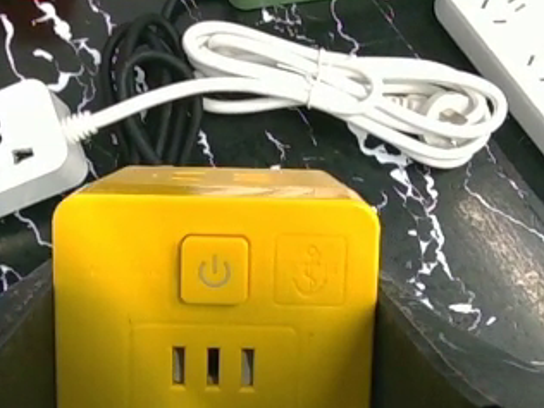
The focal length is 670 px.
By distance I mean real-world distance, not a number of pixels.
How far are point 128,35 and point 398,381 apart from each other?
0.920 feet

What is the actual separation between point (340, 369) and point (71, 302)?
0.05 metres

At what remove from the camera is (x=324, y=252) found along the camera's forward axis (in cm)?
12.1

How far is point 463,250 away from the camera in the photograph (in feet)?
1.24

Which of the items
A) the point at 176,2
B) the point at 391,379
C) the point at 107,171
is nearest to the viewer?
the point at 391,379

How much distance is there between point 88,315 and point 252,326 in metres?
0.03

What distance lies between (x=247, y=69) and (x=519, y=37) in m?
0.16

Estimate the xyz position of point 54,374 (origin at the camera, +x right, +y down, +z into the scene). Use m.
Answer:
(-0.040, 0.031, 0.121)

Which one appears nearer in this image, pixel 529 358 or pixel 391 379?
pixel 391 379

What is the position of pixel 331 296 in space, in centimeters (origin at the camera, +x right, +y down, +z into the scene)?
(1.0, 1.7, 12.1)

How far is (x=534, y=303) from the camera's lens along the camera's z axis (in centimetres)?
37.5

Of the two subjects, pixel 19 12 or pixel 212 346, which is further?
pixel 19 12

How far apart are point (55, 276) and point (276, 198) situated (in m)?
0.04

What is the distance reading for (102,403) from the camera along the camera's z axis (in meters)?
0.12

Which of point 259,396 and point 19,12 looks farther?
point 19,12

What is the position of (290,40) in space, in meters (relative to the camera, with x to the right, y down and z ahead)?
(0.010, -0.098, 0.401)

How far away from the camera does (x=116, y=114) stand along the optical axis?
32.9cm

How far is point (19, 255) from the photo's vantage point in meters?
0.34

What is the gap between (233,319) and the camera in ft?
0.39

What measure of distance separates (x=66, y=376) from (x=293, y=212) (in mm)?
51

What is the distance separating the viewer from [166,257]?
0.12m

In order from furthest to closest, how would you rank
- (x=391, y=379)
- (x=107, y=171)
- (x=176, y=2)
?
(x=176, y=2) > (x=107, y=171) > (x=391, y=379)

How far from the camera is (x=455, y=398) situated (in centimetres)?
8.6
